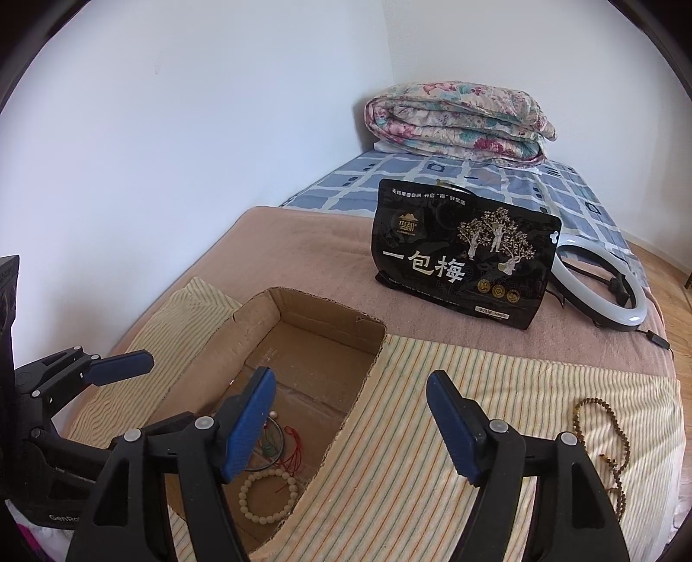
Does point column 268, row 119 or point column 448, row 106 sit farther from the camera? point column 448, row 106
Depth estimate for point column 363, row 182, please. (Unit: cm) about 74.0 cm
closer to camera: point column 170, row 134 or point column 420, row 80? point column 170, row 134
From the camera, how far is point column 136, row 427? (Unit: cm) about 24.7 cm
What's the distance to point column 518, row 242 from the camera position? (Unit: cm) about 25.4 cm
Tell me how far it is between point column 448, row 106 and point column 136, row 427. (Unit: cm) about 118.6 cm
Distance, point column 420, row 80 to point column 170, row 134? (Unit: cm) about 128.3 cm
